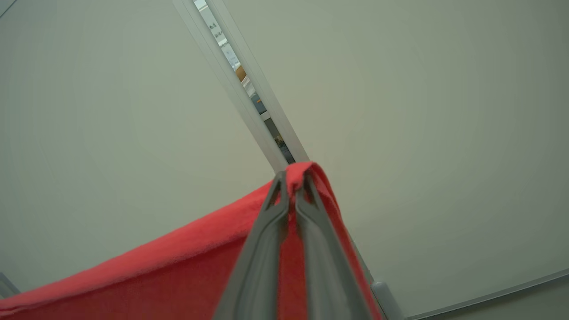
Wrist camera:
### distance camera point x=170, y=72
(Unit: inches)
19.8 in

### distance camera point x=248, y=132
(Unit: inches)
20.5 in

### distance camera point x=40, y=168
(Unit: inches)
23.2 in

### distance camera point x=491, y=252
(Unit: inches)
20.5 in

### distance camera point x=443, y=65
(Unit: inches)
17.2 in

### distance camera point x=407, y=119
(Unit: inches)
18.5 in

